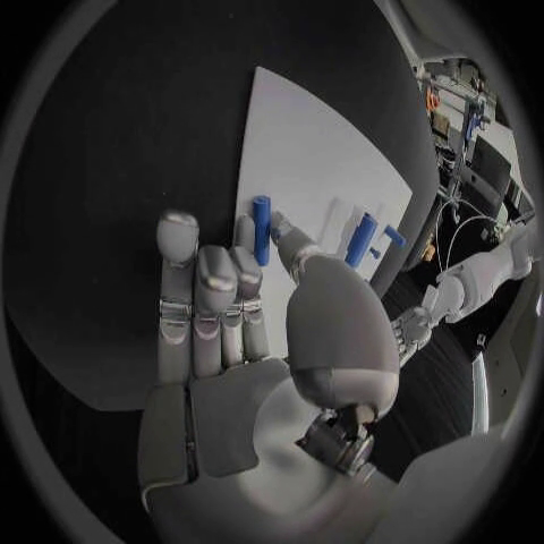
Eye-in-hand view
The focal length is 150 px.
Q1. Depth ordering question: the point at (x=311, y=206) in front of the point at (x=166, y=166) relative to the camera? True or false?
A1. false

Q2. Work out how far the point at (x=319, y=149) is from the camera's viewpoint. No need to be exact.
A2. Roughly 5 inches.

Q3. At what distance from the camera does the point at (x=188, y=134) appear? No need to be exact.
A3. That's 3 inches.

Q4. What's the spatial distance between the point at (x=188, y=134) and the point at (x=166, y=166)? No need to be exact.
A4. They're about 1 inch apart.

Q5. If you stretched a string from the point at (x=311, y=206) straight to the point at (x=319, y=149), how long would it be? No need to be exact.
A5. I get 2 inches.

Q6. Tell me how far into the scene the point at (x=145, y=149) sits, measured from the camera. No need to be exact.
A6. Maybe 3 inches.

